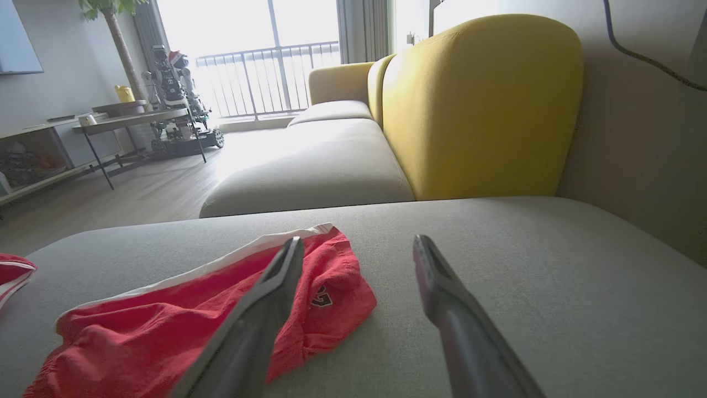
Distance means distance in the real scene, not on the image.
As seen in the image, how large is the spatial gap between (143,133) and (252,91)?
1235mm

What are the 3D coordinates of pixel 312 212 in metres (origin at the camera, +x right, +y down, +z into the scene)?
(-0.072, 0.025, 0.483)

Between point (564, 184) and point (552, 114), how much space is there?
161 mm

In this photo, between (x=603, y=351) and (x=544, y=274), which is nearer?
(x=603, y=351)

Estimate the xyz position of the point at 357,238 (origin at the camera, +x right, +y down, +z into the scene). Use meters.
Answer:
(0.006, 0.057, 0.389)

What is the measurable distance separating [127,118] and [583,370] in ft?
8.931

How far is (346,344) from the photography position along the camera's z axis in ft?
0.786

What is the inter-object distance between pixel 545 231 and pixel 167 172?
243.5cm

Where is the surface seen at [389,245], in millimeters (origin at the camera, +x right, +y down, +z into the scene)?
(48, 63, 367)

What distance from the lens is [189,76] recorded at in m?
2.393

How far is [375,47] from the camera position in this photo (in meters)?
2.857

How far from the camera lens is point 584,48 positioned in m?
0.472

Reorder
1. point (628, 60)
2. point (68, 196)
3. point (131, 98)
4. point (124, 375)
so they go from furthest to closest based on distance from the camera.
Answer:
point (131, 98) > point (68, 196) > point (628, 60) > point (124, 375)

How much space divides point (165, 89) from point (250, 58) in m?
1.093

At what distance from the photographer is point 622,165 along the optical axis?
426 millimetres

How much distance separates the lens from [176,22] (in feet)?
9.492

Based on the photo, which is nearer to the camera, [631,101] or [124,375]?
[124,375]

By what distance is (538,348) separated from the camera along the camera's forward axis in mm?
223

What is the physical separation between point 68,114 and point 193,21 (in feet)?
5.191

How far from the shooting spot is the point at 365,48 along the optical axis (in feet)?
9.425

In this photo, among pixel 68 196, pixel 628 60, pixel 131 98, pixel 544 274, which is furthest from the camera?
pixel 131 98

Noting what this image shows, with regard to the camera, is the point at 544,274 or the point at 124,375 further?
the point at 544,274

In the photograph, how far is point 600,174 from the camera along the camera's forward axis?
1.541ft
